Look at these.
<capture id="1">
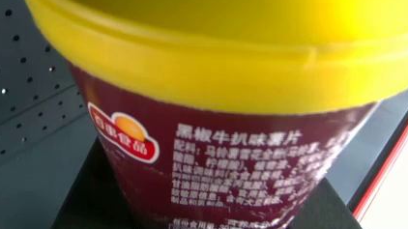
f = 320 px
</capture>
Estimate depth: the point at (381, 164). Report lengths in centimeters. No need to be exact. 43
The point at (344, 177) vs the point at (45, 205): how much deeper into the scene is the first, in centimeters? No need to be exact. 10
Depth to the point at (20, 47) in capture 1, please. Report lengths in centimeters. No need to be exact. 26
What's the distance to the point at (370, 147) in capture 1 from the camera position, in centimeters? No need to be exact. 46
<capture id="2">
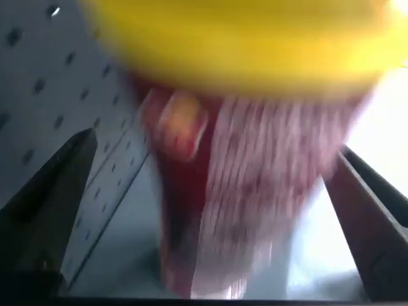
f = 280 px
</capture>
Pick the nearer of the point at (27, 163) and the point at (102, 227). point at (27, 163)
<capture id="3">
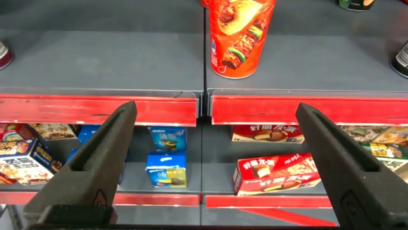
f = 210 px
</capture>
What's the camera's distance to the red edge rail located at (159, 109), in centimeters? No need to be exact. 27
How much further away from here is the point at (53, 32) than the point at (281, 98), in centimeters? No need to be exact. 8
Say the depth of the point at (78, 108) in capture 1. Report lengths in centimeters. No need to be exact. 37
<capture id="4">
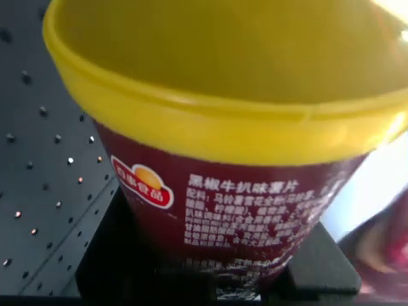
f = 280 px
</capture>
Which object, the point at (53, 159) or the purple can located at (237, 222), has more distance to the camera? point at (53, 159)
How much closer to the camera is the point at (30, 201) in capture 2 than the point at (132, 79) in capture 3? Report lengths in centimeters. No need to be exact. 20
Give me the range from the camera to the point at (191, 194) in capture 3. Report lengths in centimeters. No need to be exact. 57
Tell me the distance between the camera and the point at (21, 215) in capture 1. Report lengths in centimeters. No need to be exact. 30
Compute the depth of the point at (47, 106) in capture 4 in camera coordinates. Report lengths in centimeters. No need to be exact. 17
